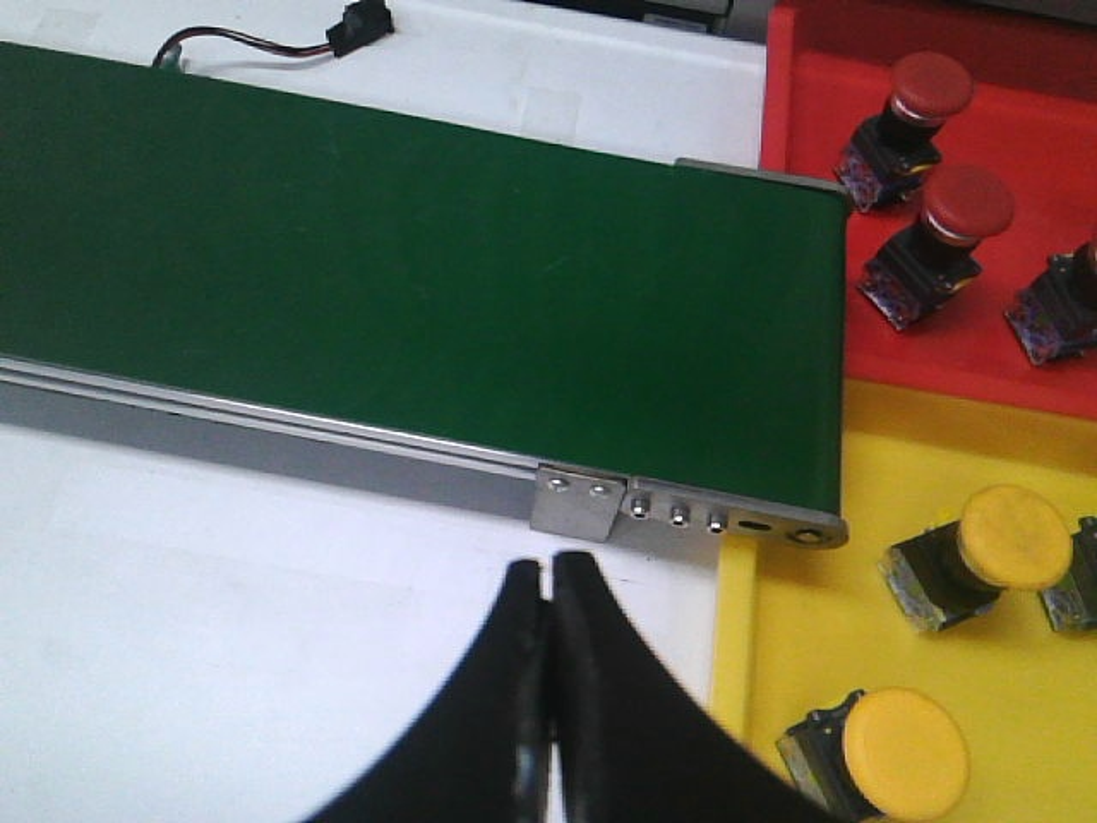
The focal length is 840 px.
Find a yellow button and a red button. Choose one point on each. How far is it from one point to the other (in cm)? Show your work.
Yellow button: pixel (1015, 539), depth ≈ 29.1 cm
Red button: pixel (931, 84), depth ≈ 38.9 cm
Offset in the image plane ≈ 19.2 cm
Depth offset = 38.9 − 29.1 = 9.8 cm
Straight-line distance = √(offset in the image plane² + depth offset²) = √(19.2² + 9.8²) = 21.6 cm
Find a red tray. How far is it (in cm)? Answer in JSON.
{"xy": [1025, 127], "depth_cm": 48.5}
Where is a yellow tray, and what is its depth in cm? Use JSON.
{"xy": [813, 630], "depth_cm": 34.7}
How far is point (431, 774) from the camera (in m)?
0.068
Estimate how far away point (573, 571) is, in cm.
10.8
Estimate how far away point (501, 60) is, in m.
0.495
